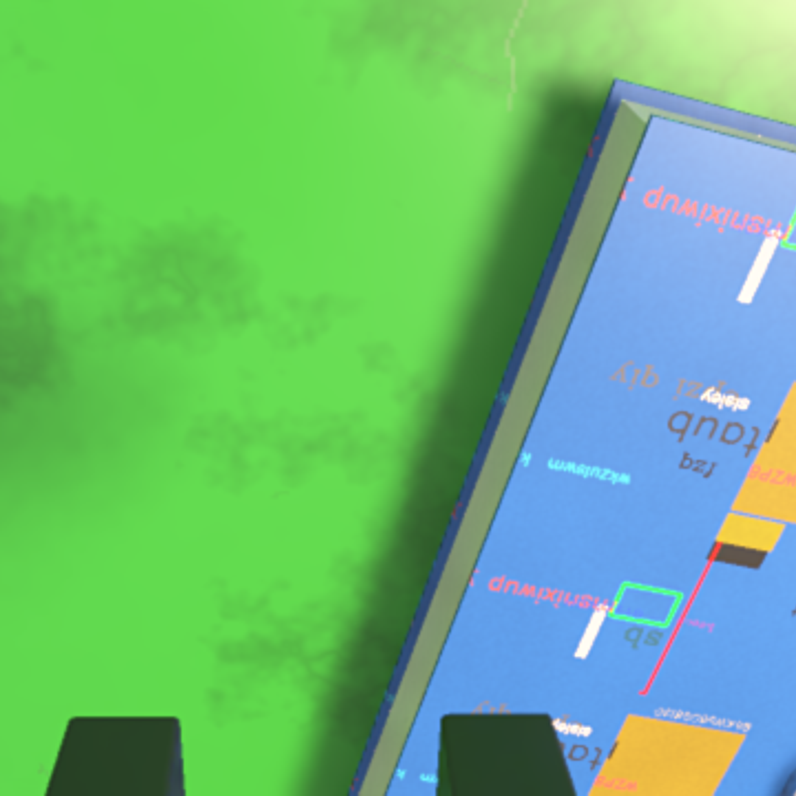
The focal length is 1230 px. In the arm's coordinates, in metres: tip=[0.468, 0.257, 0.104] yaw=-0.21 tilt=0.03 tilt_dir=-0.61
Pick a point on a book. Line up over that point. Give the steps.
Book: at (746, 474)
Where the gripper would land: (292, 390)
Error right in the picture ≈ 0.056 m
Error up in the picture ≈ -0.004 m
Picture right, in the arm's axes = (cos(yaw), sin(yaw)) = (cos(-0.21), sin(-0.21)) = (0.978, -0.208)
Picture up, in the arm's axes = (-sin(yaw), cos(yaw)) = (0.208, 0.978)
Move = error right × picture right + error up × picture up = 0.056 × (0.978, -0.208) + (-0.004) × (0.208, 0.978) = (0.054, -0.016) m
Target = tip + move = (0.468, 0.257) + (0.054, -0.016) = (0.522, 0.241) m
Length of the move = √(0.054² + (-0.016)²) = 0.056 m
Already lined up (within 0.02 m)? 0.056 ≥ 0.02, so no
